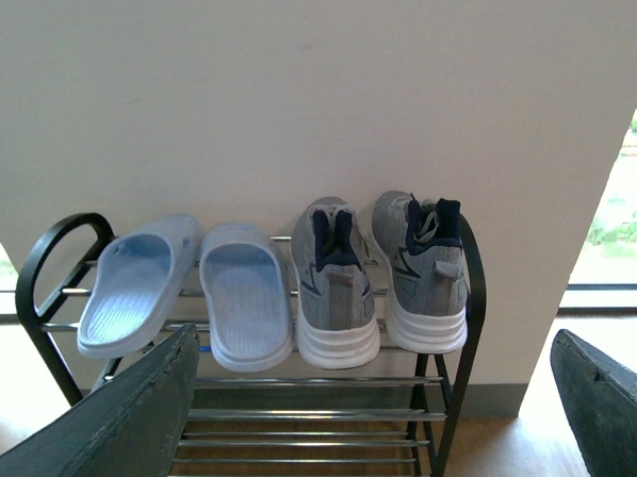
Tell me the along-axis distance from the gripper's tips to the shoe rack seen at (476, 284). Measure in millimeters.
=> 280 millimetres
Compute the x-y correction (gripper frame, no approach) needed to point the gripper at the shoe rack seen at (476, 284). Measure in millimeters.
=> right: 130 millimetres / down: 184 millimetres
